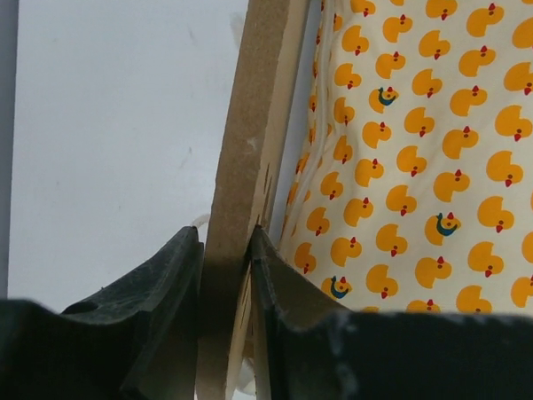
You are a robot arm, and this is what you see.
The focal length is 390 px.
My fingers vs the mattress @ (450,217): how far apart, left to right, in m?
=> Roughly 0.149 m to the right.
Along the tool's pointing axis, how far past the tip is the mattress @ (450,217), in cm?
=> About 7.1 cm along the axis.
